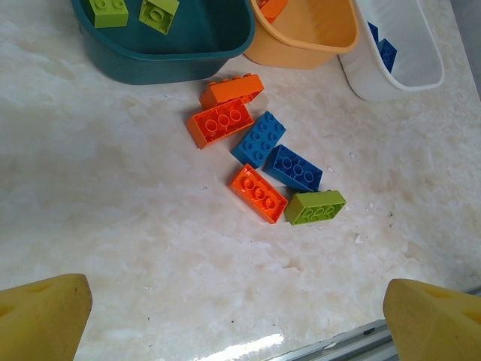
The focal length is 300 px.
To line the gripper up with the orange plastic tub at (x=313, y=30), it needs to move 108 mm to the right.
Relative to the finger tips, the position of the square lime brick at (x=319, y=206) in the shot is higher.
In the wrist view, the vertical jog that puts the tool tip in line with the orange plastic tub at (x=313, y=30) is 84 mm up.
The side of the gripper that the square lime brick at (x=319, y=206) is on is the right.
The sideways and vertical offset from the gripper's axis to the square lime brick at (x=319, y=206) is 89 mm to the right and 91 mm down.
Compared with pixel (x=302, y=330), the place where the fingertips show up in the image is higher.
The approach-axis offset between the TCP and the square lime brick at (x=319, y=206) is 207 mm.
